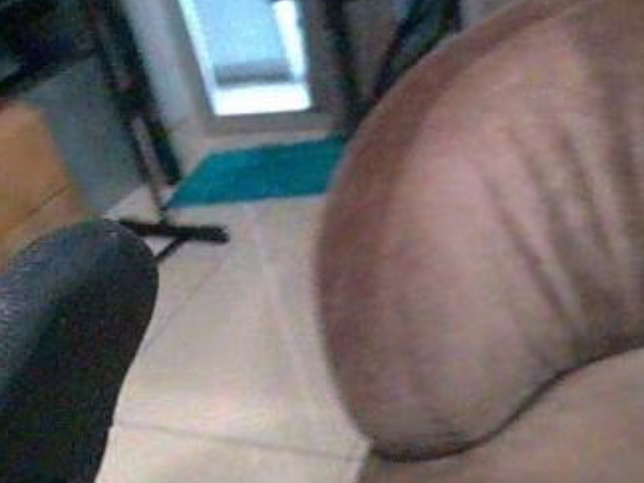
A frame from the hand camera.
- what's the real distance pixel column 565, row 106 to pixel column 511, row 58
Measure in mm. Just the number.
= 68
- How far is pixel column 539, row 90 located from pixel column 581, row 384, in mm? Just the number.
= 285
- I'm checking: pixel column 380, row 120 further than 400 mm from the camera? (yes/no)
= yes
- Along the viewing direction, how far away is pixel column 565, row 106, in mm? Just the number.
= 755
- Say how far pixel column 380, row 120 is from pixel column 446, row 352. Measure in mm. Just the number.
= 225
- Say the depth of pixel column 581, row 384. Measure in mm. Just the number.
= 782
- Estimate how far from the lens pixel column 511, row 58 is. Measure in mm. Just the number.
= 764
